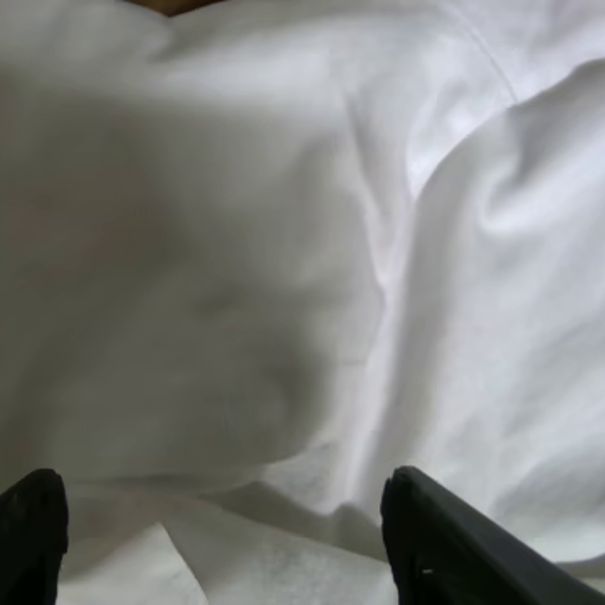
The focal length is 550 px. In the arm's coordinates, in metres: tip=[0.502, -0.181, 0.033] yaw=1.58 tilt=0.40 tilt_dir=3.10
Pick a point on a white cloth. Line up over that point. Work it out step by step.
White cloth: at (123, 246)
Spot straight below the gripper: (216, 433)
Error right in the picture ≈ -0.022 m
Error up in the picture ≈ 0.045 m
Picture right, in the arm's axes = (cos(yaw), sin(yaw)) = (cos(1.58), sin(1.58)) = (-0.009, 1.000)
Picture up, in the arm's axes = (-sin(yaw), cos(yaw)) = (-1.000, -0.009)
Move = error right × picture right + error up × picture up = -0.022 × (-0.009, 1.000) + 0.045 × (-1.000, -0.009) = (-0.045, -0.022) m
Target = tip + move = (0.502, -0.181) + (-0.045, -0.022) = (0.457, -0.203) m
Distance to move = √((-0.045)² + (-0.022)²) = 0.050 m
Lined up before moving (within 0.02 m)? 0.050 ≥ 0.02, so no
